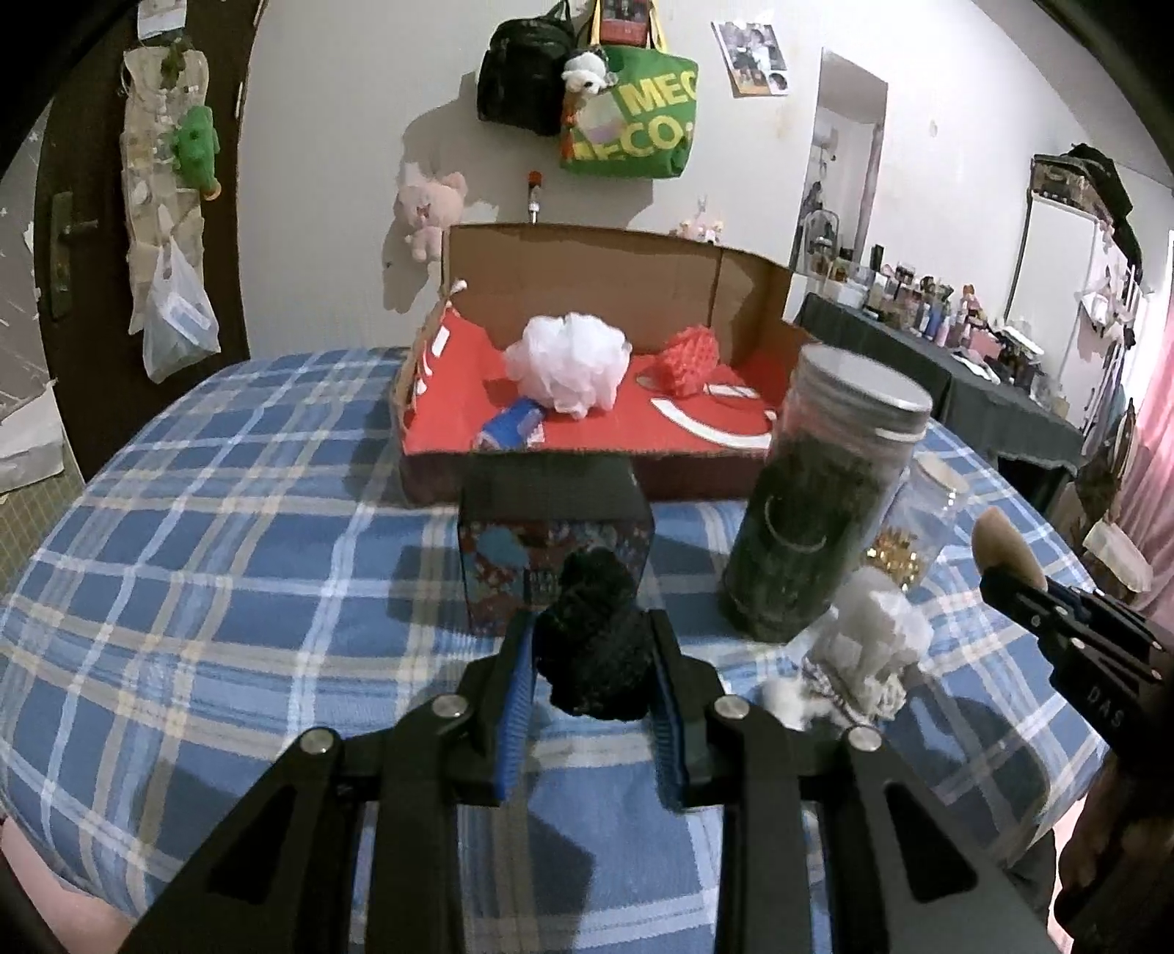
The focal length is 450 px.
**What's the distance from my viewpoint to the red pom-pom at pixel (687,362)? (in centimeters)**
38.3 centimeters

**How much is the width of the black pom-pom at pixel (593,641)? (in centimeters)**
2.9 centimeters

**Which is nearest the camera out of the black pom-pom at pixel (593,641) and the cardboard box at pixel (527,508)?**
the black pom-pom

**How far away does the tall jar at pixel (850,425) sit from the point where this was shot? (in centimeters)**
13.2 centimeters

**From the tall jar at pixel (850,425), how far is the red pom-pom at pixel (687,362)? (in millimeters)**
272 millimeters

